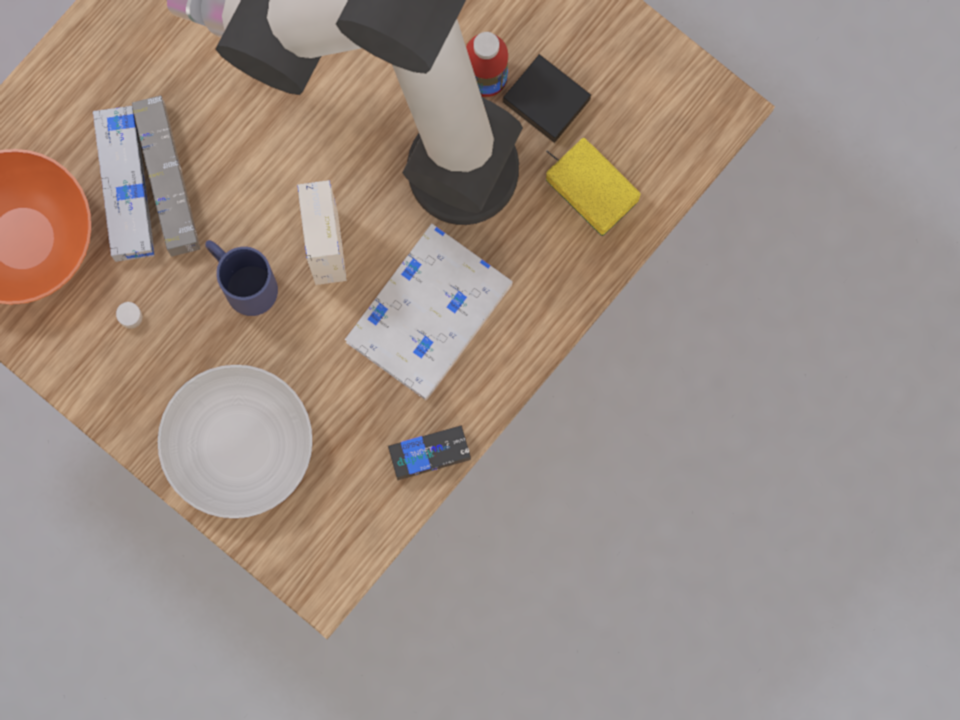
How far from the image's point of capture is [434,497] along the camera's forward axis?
3186mm

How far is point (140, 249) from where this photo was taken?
125.81 inches

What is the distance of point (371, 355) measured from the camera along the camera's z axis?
3189 millimetres

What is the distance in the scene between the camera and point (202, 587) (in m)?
3.932

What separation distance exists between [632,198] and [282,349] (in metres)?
0.469

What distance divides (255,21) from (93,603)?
4.667 ft

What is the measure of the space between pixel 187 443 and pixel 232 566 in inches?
30.77

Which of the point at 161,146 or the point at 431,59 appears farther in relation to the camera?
the point at 161,146

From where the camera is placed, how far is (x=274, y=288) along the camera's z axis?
10.429 ft

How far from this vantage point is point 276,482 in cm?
317.3

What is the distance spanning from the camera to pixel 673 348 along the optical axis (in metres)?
3.989

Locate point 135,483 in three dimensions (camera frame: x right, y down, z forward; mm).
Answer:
(-523, 187, 3957)

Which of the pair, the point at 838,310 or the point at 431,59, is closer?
the point at 431,59

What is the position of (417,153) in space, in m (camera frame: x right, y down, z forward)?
(-0.074, -0.246, 3.109)

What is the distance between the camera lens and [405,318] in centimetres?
319.7

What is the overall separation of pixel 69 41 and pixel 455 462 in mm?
722
